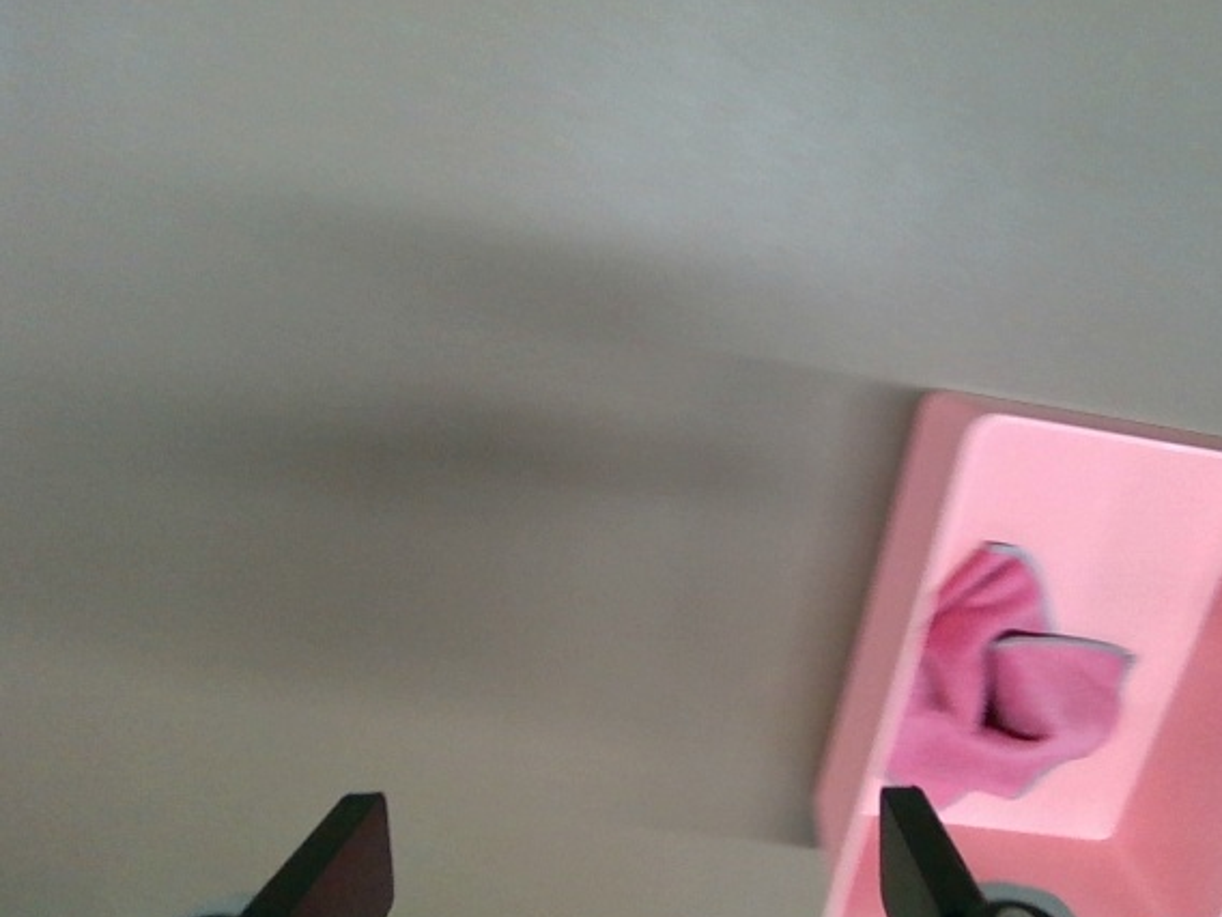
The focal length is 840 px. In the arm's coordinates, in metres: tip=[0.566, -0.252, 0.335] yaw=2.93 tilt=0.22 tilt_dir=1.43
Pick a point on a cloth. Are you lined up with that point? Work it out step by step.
Cloth: at (1016, 698)
Going straight down, the gripper lands at: (659, 412)
Gap right in the picture ≈ 0.226 m
Gap up in the picture ≈ -0.188 m
Picture right, in the arm's axes = (cos(yaw), sin(yaw)) = (cos(2.93), sin(2.93)) = (-0.978, 0.210)
Picture up, in the arm's axes = (-sin(yaw), cos(yaw)) = (-0.210, -0.978)
Move = gap right · picture right + gap up · picture up = 0.226 · (-0.978, 0.210) + (-0.188) · (-0.210, -0.978) = (-0.182, 0.231) m
Goal = tip + move = (0.566, -0.252) + (-0.182, 0.231) = (0.384, -0.021) m
Distance to move = √((-0.182)² + 0.231²) = 0.294 m
Lined up (within 0.02 m)? 0.294 ≥ 0.02, so no
